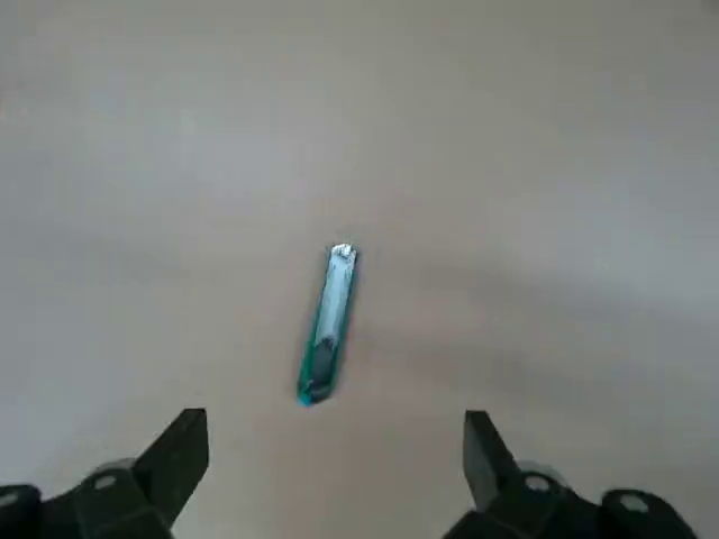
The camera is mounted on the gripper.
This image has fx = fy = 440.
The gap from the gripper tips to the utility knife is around 11.2 inches.
